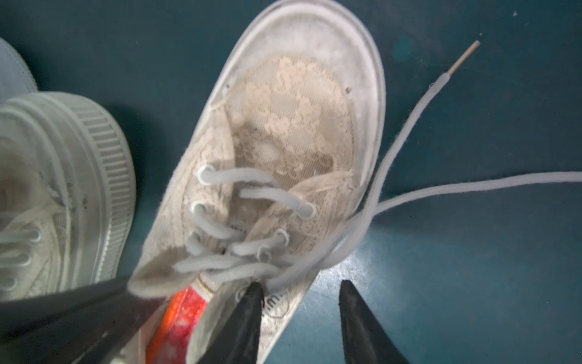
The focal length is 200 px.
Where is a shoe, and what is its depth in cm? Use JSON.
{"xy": [259, 162], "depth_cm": 11.4}
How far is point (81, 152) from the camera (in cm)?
13.8
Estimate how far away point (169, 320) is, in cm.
11.7
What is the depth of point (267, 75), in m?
0.108
